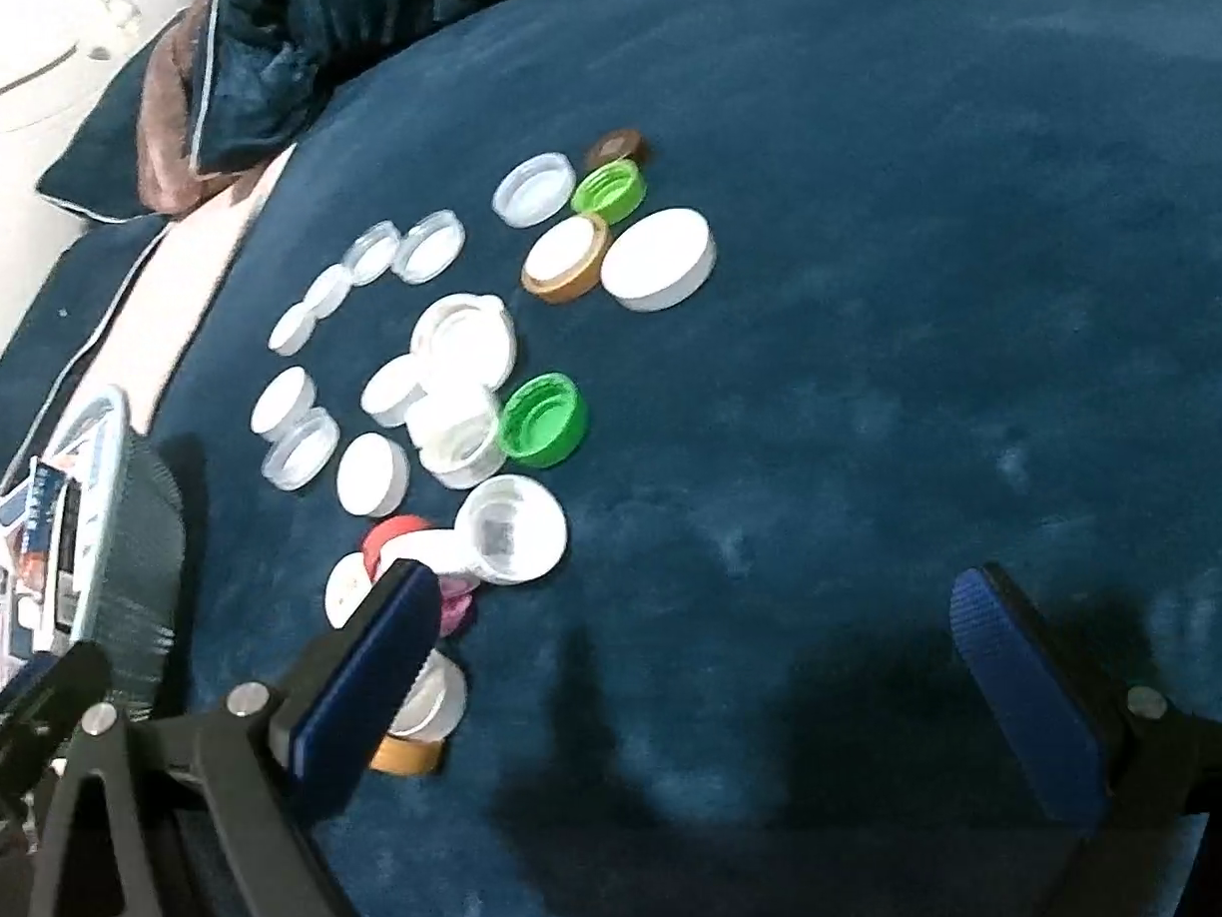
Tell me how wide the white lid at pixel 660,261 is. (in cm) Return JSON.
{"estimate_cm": 4.1}
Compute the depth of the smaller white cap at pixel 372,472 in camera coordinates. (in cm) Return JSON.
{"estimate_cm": 20.8}
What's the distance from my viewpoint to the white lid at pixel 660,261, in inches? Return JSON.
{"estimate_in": 8.3}
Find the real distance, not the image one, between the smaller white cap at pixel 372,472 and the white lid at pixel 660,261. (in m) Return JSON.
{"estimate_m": 0.132}
